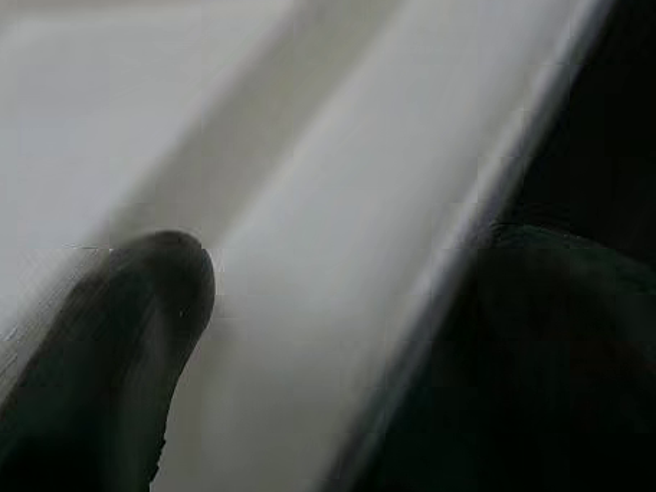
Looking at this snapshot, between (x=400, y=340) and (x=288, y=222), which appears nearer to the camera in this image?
(x=400, y=340)

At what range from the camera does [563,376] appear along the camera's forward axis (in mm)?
77

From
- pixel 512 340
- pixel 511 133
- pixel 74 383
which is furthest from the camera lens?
pixel 511 133

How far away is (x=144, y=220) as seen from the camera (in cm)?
12.4

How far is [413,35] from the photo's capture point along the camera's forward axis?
0.160m

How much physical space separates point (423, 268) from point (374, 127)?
0.049 meters

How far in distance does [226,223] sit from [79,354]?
0.069 metres

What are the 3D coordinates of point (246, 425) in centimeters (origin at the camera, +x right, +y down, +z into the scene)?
(-1.3, 2.9, 9.4)

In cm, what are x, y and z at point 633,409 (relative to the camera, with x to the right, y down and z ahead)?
(3.3, 1.8, 6.6)

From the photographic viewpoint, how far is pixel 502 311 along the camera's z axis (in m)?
0.090

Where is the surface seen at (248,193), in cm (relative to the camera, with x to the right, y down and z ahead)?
(-1.8, -1.2, 13.3)

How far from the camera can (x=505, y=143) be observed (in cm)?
11.6

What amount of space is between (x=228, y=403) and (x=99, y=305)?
1.46 inches

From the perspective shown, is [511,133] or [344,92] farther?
[344,92]

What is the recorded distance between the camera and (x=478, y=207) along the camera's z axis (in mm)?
107

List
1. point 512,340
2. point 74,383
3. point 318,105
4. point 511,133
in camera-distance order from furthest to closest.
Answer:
point 318,105, point 511,133, point 512,340, point 74,383

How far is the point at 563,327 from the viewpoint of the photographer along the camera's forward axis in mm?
79

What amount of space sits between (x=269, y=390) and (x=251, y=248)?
1.42 inches

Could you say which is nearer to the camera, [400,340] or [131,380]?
[131,380]

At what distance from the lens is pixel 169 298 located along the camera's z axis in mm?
81

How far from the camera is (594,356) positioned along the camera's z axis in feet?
0.236
